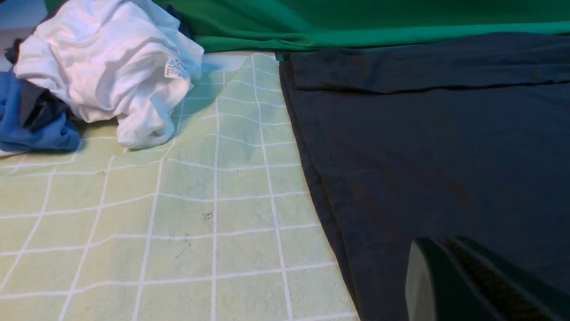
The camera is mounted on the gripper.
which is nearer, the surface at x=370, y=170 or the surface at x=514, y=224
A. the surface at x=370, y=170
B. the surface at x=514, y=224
B.
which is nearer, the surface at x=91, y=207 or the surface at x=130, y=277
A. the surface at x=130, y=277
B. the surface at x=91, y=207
A.
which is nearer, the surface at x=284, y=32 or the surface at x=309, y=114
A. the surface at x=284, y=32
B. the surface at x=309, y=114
B.
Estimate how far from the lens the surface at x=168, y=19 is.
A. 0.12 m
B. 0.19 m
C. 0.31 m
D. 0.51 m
D.
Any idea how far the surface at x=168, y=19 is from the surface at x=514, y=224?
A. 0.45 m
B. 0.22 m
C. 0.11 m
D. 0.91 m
A.
